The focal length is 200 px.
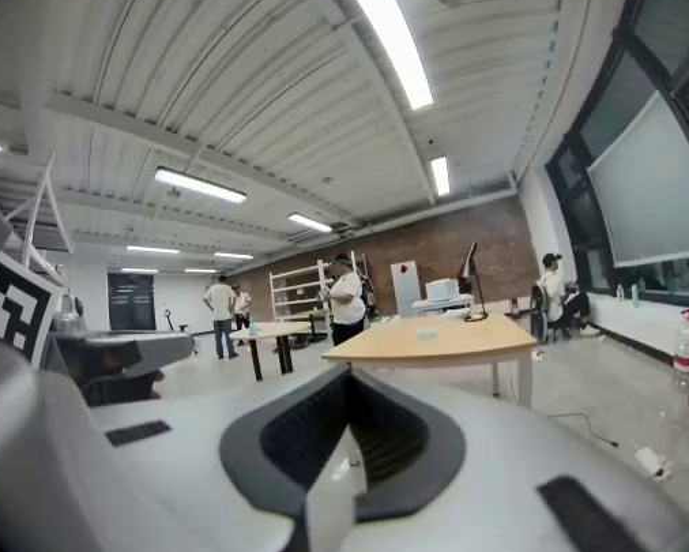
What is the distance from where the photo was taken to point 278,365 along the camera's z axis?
3.356 metres

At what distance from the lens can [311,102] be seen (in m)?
1.616

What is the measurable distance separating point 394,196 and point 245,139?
304.2cm

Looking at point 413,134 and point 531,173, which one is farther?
point 531,173

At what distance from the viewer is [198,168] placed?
221.5 centimetres

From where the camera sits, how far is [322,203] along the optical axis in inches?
151.28

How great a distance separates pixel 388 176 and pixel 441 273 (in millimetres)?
2458

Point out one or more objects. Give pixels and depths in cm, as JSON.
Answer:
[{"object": "soap", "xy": [426, 331], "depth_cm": 106.2}]

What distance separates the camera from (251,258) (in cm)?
617.7

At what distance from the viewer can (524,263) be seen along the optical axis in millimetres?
3476

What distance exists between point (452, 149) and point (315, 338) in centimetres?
488.9

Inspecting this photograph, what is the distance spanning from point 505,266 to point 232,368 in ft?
18.885

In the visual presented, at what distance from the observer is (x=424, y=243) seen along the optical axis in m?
4.551

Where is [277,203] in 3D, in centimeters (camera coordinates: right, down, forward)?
(-129.8, -137.0, 370.7)

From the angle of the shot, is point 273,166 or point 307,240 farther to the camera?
point 307,240

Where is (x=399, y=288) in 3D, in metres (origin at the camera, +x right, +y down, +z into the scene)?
(1.155, 0.265, 4.247)

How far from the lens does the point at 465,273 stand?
1.254 metres

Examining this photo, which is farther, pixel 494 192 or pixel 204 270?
pixel 204 270
